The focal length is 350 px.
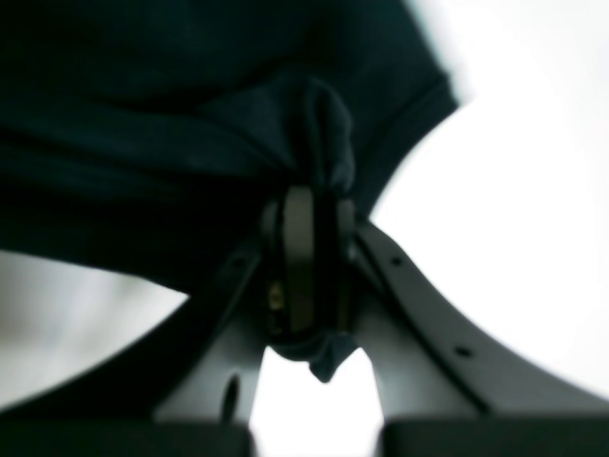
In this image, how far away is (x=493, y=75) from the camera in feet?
0.69

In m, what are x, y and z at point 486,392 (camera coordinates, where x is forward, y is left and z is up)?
(0.048, -0.026, -0.023)

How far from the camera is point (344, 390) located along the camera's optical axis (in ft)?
0.73

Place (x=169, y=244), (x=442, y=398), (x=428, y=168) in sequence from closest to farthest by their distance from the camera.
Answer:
(x=442, y=398)
(x=169, y=244)
(x=428, y=168)

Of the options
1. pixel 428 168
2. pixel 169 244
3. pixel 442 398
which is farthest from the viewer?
pixel 428 168

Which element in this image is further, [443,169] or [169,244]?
[443,169]

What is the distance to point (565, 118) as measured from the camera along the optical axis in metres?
0.23

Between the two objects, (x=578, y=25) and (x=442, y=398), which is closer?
(x=442, y=398)

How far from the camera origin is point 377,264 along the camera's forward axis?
81mm

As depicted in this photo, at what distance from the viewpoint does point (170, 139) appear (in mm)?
127

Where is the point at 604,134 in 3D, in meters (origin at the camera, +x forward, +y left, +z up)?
(0.238, -0.215, 0.067)

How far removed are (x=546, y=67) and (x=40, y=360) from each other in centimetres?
33.9

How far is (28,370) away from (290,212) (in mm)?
171

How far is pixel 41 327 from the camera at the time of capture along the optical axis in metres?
0.17

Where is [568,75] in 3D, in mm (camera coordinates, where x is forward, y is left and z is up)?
(224, -176, 102)

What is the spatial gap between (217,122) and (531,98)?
20.8 cm

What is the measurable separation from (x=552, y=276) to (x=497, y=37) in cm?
17.0

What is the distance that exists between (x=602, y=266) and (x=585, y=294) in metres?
0.03

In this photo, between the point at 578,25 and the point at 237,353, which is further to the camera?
the point at 578,25

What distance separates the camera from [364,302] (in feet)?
0.28

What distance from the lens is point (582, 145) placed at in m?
0.23

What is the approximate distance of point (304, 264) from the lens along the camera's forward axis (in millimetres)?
100

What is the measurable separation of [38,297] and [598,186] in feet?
1.17
